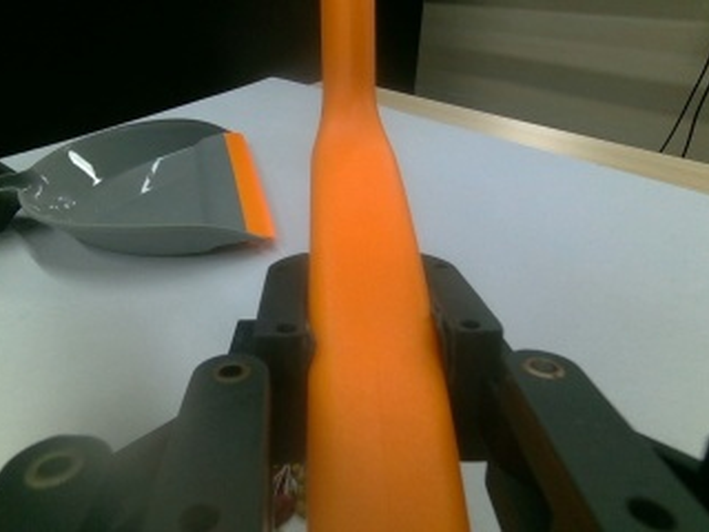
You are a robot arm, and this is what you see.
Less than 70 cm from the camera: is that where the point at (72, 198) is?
yes
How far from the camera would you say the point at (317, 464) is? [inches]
approximately 2.8 in
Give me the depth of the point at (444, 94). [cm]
approximately 157.7 cm
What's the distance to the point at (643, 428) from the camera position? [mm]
approximately 184 mm
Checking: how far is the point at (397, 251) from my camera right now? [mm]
approximately 95 mm
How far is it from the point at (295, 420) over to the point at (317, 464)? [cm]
approximately 1.0 cm
